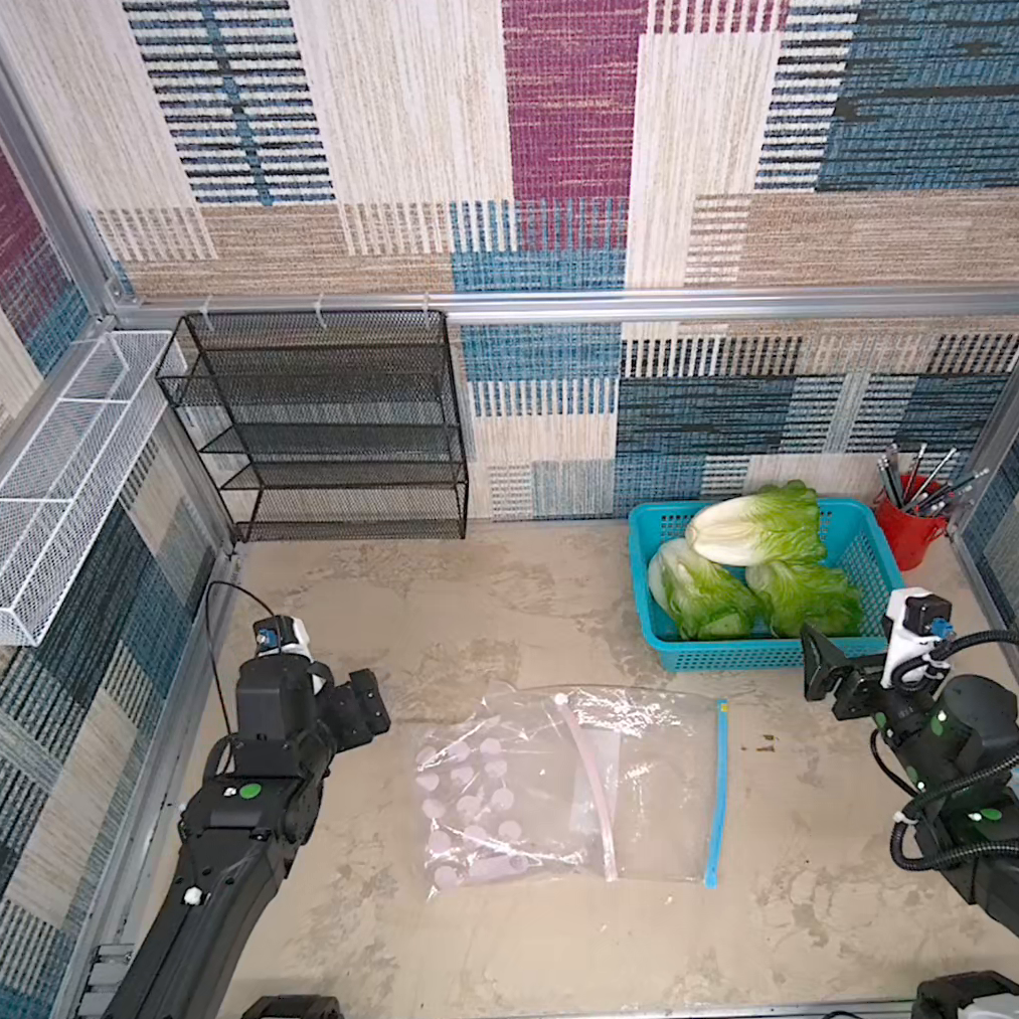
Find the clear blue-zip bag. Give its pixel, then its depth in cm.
(654, 767), 96.3 cm
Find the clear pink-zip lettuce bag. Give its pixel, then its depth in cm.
(524, 784), 93.0 cm
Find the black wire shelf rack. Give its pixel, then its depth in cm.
(321, 422), 111.3 cm
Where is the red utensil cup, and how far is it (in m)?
(906, 522), 1.088 m
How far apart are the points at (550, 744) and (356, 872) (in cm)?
27.2
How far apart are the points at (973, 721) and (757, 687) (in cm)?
43.6
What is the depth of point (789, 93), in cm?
78.7
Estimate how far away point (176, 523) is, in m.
1.131
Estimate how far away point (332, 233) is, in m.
0.895
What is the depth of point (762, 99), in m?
0.792
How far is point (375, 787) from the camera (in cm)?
95.4
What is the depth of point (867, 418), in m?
1.130
